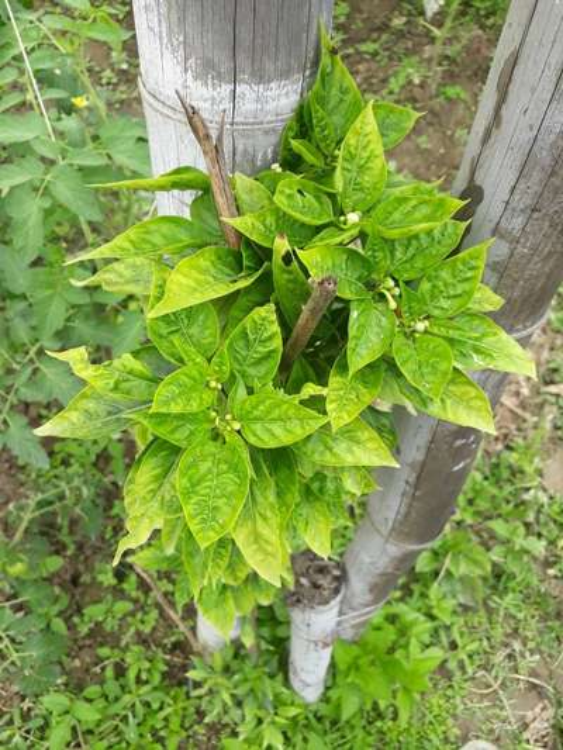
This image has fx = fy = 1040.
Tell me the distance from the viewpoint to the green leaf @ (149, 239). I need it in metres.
around 0.611 m
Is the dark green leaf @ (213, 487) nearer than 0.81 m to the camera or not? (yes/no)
yes
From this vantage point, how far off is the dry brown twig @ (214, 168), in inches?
around 22.2 in
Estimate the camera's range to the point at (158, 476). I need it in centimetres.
around 62.1 cm
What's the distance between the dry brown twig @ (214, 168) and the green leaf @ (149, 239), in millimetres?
around 70 mm
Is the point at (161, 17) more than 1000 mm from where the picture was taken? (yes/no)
no
